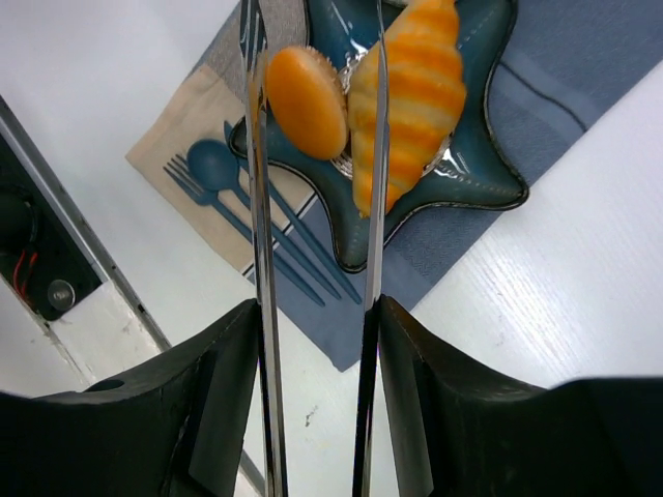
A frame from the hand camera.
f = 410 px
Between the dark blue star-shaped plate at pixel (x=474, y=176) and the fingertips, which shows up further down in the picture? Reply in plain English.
In the picture, the fingertips appear further down.
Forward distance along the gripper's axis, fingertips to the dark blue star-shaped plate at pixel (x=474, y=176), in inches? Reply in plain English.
Moving straight along its axis, the tool tip reaches the level of the dark blue star-shaped plate at pixel (x=474, y=176) after 5.9 in.
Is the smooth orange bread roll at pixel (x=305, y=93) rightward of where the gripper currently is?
Nope
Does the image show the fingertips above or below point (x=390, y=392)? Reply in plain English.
In the image, the fingertips are above point (x=390, y=392).
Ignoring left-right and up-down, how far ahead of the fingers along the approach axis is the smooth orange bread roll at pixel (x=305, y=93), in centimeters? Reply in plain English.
To be level with the smooth orange bread roll at pixel (x=305, y=93), the gripper must still advance 16.5 cm.
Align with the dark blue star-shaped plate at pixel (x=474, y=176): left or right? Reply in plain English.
In the photo, the dark blue star-shaped plate at pixel (x=474, y=176) is found to the right of the gripper.
